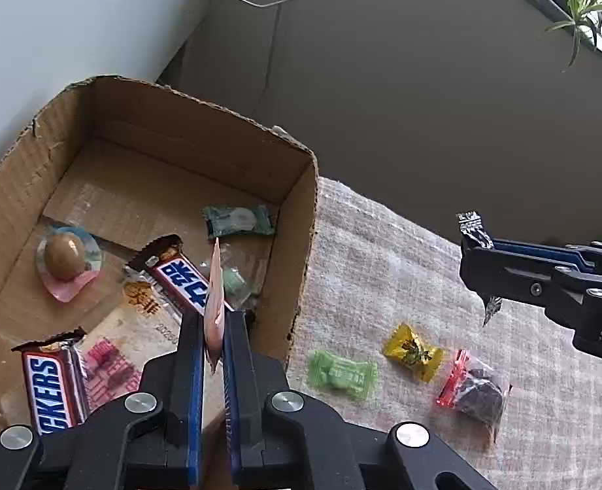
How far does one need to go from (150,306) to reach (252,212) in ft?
0.371

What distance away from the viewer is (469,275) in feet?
0.547

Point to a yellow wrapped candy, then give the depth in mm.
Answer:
(412, 351), 285 mm

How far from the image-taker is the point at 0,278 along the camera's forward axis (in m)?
0.188

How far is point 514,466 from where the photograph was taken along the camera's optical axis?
0.288 m

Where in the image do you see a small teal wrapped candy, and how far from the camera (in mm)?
[238,220], 271 mm

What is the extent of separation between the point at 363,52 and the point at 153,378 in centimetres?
65.5

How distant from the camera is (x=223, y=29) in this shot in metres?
0.619

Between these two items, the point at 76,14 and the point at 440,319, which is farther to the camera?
the point at 440,319

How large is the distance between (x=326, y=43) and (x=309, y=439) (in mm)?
659

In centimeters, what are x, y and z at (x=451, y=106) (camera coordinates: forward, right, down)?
(67.3, 28.7, -24.2)

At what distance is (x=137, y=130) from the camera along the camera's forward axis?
260 mm

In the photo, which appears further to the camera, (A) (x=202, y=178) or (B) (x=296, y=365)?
(A) (x=202, y=178)

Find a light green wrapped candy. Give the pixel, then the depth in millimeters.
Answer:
(342,374), 258 millimeters

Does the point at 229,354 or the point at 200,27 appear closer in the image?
the point at 229,354

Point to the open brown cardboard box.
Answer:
[302,243]

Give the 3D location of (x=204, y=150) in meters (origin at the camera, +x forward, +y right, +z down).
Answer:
(0.269, -0.066, -0.066)

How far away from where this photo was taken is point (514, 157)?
73.7 cm

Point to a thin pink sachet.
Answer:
[216,302]

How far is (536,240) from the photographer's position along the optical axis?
92.7 centimetres

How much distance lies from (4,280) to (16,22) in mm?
153

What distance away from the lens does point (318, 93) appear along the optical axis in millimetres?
703
